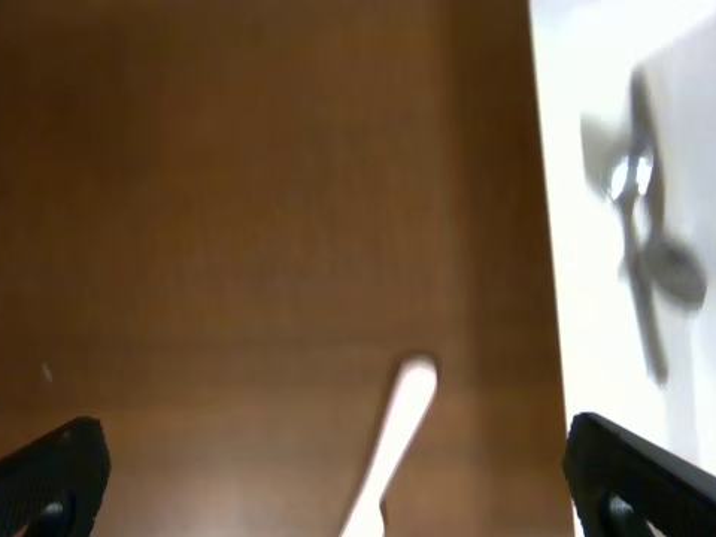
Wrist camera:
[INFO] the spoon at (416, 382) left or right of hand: Right.
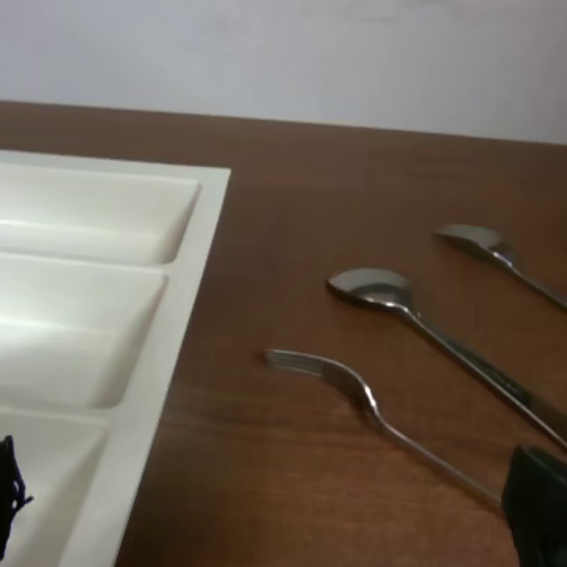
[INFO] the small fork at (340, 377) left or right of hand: Right.
